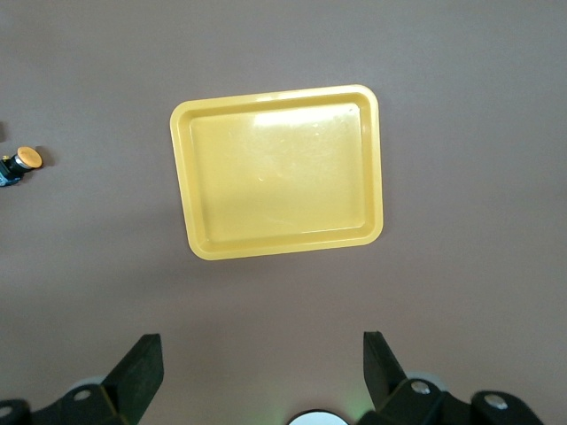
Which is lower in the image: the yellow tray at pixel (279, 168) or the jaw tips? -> the jaw tips
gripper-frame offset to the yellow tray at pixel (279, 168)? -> right: 0.2 in / up: 3.4 in / forward: 17.2 in
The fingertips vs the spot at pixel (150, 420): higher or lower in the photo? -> higher
